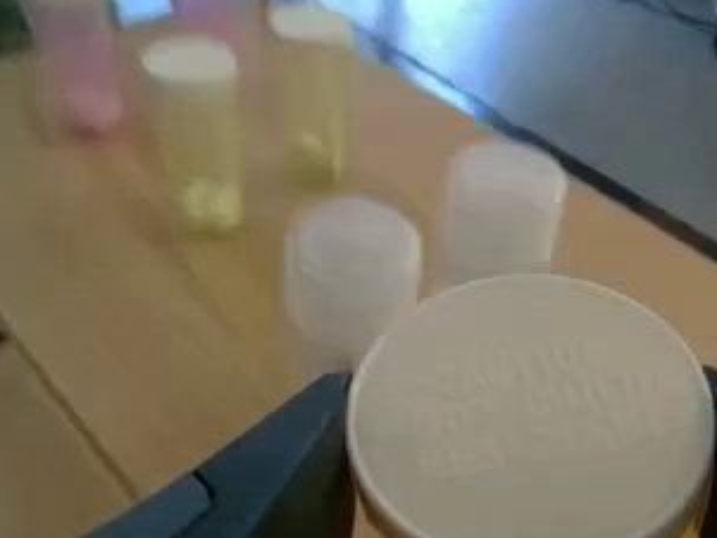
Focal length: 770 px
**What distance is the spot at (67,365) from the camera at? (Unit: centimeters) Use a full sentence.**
Looking through the camera, the spot at (67,365) is about 22.6 centimeters away.

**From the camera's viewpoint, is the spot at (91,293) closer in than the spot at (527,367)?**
no

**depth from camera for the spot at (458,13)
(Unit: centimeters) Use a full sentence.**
The distance between the lens and the spot at (458,13) is 268.4 centimeters.

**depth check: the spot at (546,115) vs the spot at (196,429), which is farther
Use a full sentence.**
Out of the spot at (546,115) and the spot at (196,429), the one further from the camera is the spot at (546,115).

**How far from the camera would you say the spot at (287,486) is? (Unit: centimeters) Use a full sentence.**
The estimated depth of the spot at (287,486) from the camera is 7.3 centimeters.

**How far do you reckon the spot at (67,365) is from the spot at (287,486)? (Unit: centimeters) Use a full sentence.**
A string stretched from the spot at (67,365) to the spot at (287,486) would measure 17.0 centimeters.

